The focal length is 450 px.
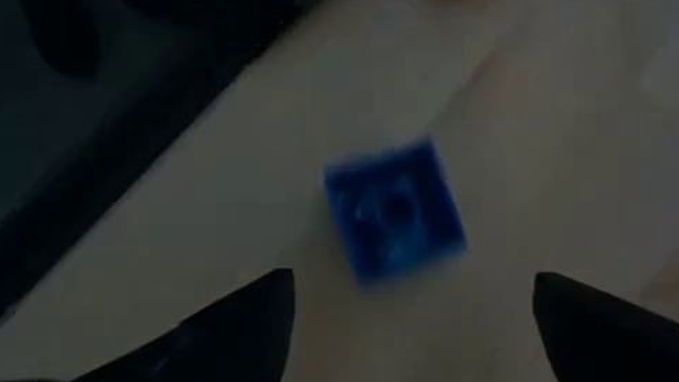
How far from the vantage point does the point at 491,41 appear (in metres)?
0.156

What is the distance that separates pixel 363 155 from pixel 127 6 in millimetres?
90

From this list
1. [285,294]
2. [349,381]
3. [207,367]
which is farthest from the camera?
[349,381]

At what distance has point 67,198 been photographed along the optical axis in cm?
14.3

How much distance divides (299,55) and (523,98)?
0.255ft

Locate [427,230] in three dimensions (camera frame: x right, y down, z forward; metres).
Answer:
(0.025, 0.011, 0.124)

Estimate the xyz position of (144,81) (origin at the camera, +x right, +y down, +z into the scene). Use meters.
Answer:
(-0.061, -0.034, 0.150)

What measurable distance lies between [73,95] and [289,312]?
9.9cm

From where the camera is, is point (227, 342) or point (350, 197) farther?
point (350, 197)

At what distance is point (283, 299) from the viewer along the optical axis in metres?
0.104

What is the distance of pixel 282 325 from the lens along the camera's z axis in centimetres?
10.3

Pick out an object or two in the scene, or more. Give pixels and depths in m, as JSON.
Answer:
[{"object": "small blue plastic cube", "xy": [396, 215], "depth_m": 0.124}]

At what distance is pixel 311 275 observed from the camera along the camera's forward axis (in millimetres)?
141

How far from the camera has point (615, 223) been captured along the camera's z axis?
0.478 feet

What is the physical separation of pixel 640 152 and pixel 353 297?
0.112m

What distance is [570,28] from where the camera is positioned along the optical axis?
0.158m

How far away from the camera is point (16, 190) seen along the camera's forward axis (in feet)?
0.470
